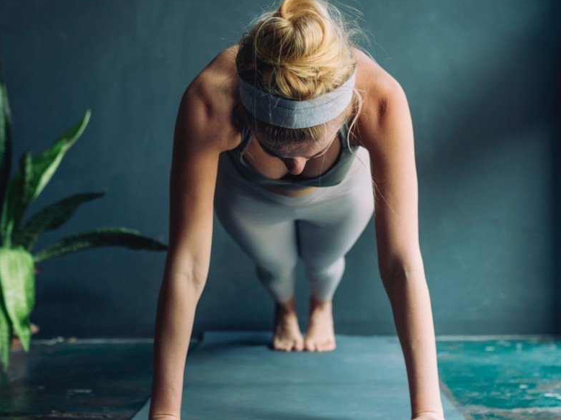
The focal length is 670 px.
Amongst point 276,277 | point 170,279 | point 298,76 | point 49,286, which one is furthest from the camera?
point 49,286

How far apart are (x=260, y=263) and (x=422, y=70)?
1.21m

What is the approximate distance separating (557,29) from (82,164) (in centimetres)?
212

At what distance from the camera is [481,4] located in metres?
2.90

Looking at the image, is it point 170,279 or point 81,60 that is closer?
point 170,279

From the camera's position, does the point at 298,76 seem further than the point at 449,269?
No

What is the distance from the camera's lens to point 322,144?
1.29 m

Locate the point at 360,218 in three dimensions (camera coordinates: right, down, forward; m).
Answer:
(0.24, 0.03, 2.02)

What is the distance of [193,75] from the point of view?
2.91m

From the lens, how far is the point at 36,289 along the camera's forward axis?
9.30ft

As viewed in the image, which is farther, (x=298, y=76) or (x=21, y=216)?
(x=21, y=216)

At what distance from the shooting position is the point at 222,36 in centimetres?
290

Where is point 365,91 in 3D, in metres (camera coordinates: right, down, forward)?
(0.17, -0.24, 1.35)

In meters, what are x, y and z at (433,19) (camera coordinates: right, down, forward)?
(0.65, -0.82, 2.89)

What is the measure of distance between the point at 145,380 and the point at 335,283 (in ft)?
2.42

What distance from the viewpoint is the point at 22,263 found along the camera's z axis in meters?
2.25

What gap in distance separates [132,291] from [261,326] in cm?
58

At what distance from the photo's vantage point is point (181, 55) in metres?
2.90

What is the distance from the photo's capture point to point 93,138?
9.48 feet

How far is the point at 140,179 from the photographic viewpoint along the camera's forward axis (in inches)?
113

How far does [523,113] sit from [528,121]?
0.13 ft

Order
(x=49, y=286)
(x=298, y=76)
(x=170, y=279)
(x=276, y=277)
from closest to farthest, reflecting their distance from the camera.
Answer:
(x=298, y=76) < (x=170, y=279) < (x=276, y=277) < (x=49, y=286)

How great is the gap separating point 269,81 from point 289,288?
1.35 meters
